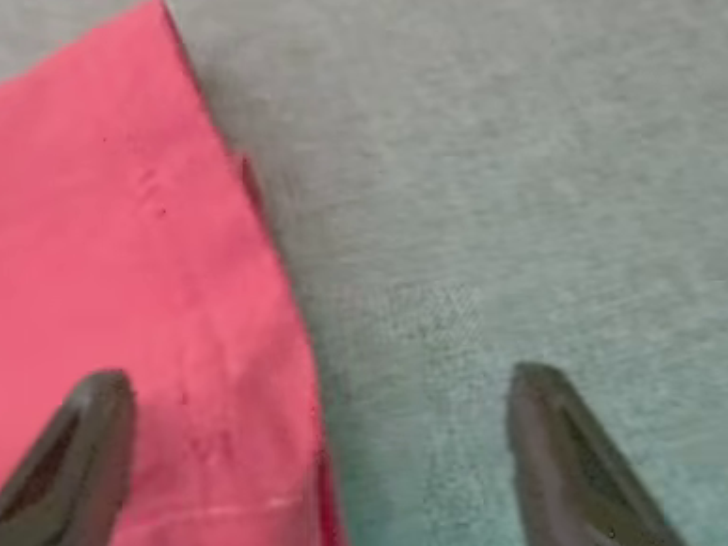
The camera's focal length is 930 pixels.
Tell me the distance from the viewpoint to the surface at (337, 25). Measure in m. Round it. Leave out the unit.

0.18

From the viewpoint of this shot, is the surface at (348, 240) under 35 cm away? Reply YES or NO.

YES

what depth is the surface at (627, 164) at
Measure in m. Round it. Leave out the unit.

0.16

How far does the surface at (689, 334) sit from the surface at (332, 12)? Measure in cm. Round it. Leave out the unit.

9

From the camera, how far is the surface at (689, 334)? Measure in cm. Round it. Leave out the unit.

14

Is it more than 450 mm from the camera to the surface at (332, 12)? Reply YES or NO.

NO

